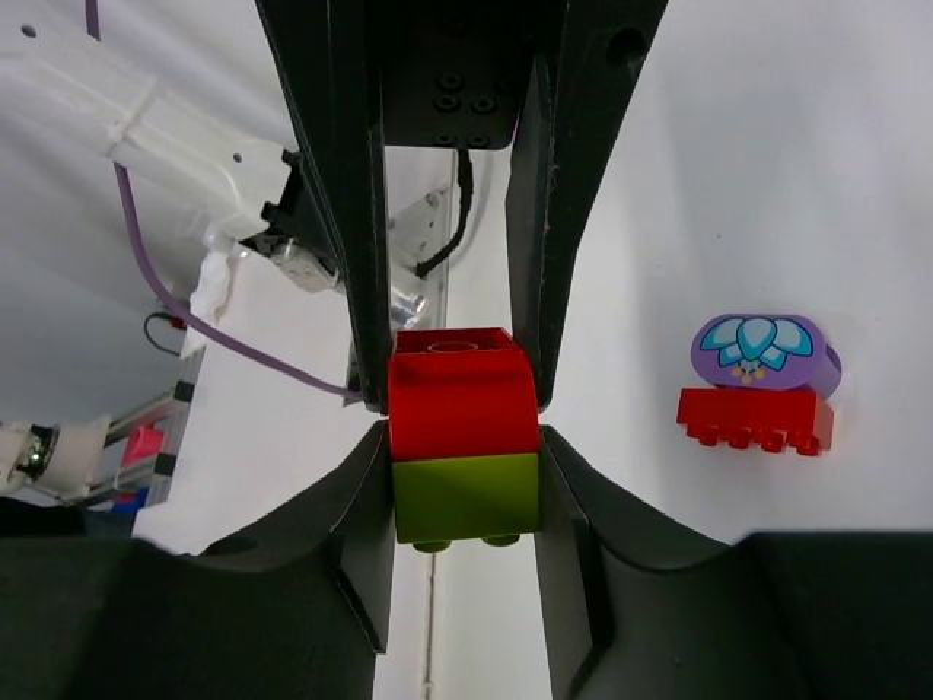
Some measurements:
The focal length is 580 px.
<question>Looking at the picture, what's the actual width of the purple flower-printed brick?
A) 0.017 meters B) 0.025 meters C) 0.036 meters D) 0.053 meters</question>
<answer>C</answer>
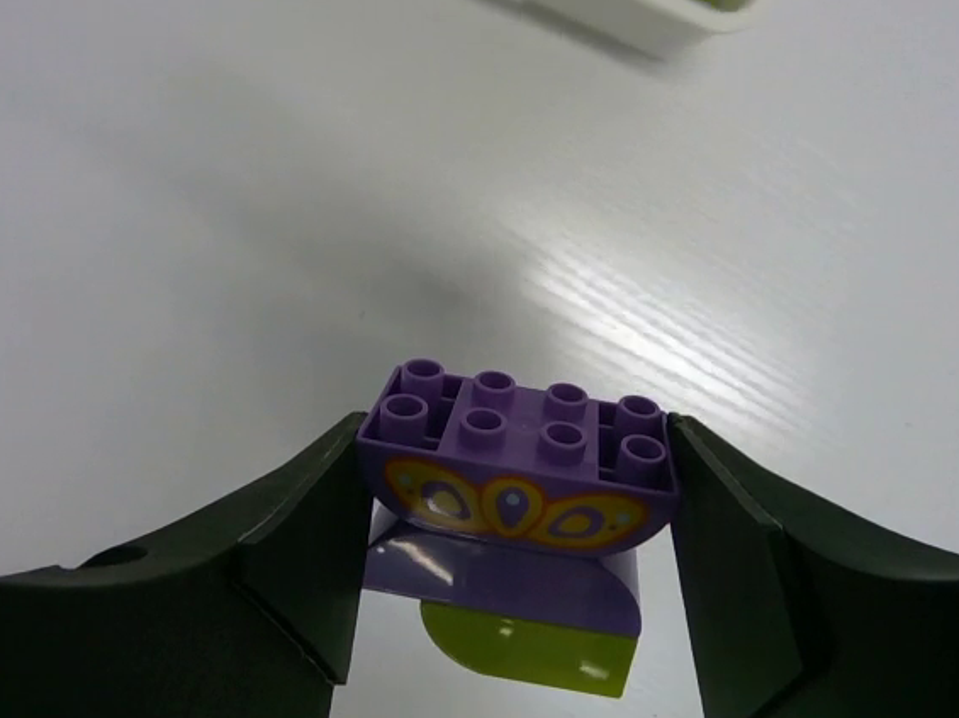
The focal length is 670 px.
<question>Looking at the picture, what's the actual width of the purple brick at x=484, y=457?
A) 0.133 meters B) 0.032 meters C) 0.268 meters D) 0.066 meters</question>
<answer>B</answer>
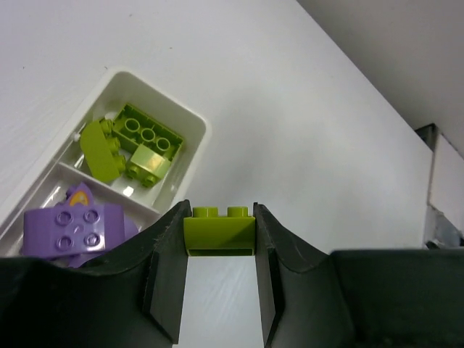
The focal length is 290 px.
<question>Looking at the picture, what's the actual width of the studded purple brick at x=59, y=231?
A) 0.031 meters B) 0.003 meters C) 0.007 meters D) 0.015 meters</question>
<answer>A</answer>
